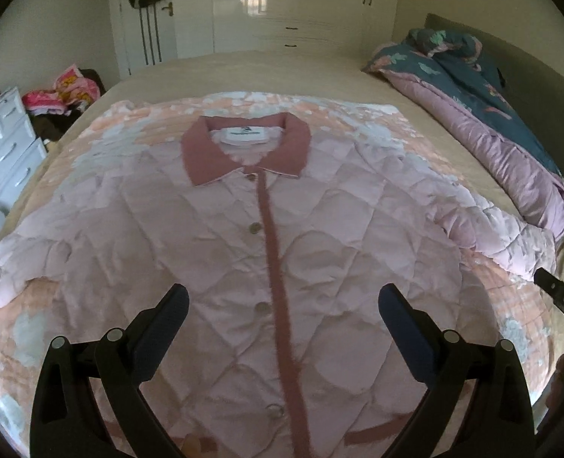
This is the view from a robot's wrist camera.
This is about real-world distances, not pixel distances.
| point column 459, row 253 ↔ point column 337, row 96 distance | 61.3 cm |
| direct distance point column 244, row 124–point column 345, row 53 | 247.4 cm |
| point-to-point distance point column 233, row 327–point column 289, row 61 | 124.4 cm |
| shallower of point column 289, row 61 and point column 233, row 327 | point column 233, row 327 |
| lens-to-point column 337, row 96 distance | 64.7 cm |
